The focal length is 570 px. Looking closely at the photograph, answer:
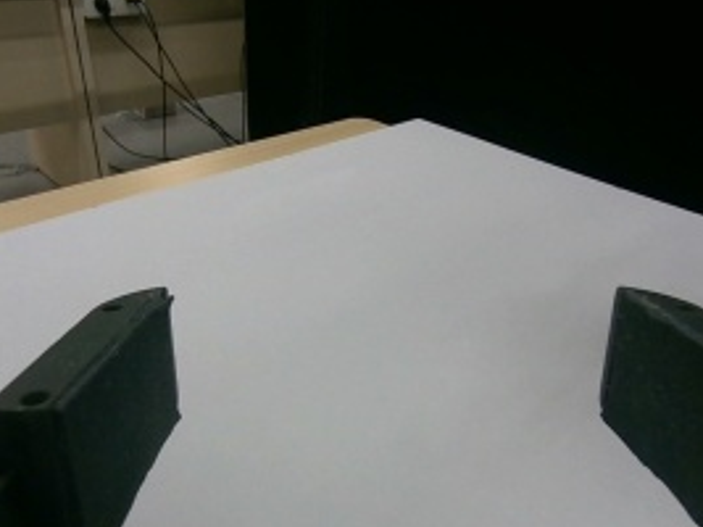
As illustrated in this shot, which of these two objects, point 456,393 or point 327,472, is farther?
point 456,393

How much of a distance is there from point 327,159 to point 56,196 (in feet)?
0.813

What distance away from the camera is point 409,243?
0.428m

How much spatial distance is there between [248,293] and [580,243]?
26.0cm

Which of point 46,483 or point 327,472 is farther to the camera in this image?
point 327,472

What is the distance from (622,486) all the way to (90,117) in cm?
169.7

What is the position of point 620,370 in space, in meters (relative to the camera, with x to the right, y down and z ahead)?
(0.045, 0.018, 0.096)

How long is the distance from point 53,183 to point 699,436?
220.6 centimetres

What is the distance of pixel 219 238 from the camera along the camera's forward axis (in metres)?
0.416

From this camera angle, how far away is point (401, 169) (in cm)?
55.1

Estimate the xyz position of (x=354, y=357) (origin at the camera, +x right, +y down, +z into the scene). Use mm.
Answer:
(1, 52, 316)

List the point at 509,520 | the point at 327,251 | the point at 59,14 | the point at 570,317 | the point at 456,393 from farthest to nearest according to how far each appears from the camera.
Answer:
1. the point at 59,14
2. the point at 327,251
3. the point at 570,317
4. the point at 456,393
5. the point at 509,520

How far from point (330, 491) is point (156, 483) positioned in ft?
0.241

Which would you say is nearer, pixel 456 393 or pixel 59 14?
pixel 456 393

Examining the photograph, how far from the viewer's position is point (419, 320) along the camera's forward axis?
1.144ft

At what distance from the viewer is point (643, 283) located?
1.322 ft

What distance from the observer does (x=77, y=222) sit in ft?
1.384

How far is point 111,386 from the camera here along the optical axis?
0.243ft

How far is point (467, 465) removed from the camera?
25.8 centimetres

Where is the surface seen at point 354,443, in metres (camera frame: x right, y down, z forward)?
(0.001, 0.084, 0.263)

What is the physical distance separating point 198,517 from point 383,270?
0.212 meters

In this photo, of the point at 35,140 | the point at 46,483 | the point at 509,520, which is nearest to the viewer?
the point at 46,483

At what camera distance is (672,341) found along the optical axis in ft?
0.276
